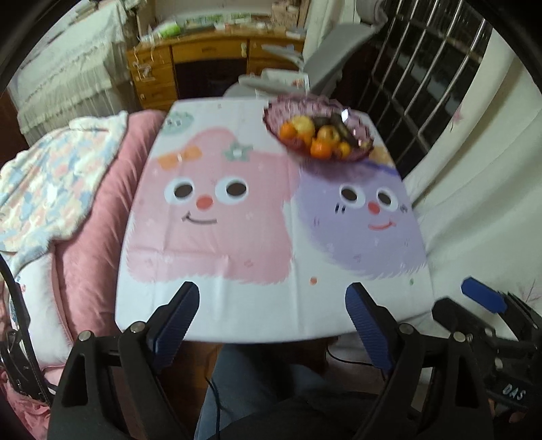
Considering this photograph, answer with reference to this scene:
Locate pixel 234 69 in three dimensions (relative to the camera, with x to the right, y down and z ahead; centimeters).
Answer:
(-27.1, -124.1, 125.3)

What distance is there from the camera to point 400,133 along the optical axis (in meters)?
0.62

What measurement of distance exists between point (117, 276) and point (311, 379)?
1.999 feet

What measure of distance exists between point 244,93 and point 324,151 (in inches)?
31.17

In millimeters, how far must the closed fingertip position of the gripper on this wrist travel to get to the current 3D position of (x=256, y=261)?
230

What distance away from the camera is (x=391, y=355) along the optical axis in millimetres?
59

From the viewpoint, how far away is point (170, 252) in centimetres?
34.8

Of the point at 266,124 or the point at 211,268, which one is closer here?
the point at 211,268

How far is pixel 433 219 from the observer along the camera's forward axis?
1.188ft

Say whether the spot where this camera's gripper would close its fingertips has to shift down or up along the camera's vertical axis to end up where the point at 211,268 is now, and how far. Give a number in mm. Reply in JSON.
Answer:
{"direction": "down", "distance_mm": 33}

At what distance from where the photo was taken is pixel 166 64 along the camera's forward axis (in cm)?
91.0

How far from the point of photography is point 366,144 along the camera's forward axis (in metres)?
0.43

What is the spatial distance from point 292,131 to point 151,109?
1437mm

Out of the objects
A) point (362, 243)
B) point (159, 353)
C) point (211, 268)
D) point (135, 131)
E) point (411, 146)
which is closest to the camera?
point (159, 353)

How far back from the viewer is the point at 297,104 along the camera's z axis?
0.50m

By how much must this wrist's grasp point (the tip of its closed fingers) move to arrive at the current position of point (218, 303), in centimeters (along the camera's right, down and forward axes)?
(-8.4, 8.8, 19.1)

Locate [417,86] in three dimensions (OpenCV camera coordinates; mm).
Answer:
(518, -499, 458)

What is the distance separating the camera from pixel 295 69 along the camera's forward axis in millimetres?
1051

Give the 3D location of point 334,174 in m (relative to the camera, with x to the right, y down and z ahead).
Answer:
(0.151, -0.129, 0.461)

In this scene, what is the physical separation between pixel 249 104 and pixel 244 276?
1.664ft

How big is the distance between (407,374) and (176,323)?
97 millimetres

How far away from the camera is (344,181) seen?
45.4 cm

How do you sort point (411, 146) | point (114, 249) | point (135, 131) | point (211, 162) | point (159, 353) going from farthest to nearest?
point (135, 131), point (411, 146), point (114, 249), point (211, 162), point (159, 353)

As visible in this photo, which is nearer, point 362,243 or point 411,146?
point 362,243

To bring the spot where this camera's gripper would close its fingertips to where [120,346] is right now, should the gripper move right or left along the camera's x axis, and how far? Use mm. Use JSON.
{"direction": "left", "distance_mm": 58}

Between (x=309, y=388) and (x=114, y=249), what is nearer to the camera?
(x=309, y=388)

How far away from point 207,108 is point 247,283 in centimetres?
51.6
